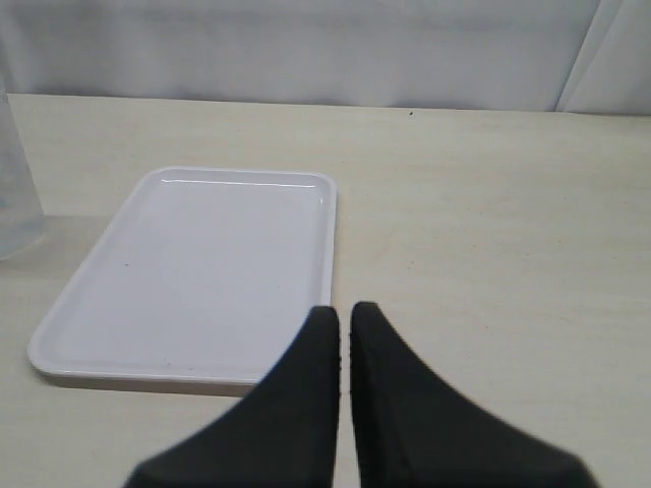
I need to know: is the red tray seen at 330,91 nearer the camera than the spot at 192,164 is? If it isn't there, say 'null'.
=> null
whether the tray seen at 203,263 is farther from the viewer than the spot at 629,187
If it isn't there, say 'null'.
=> nope
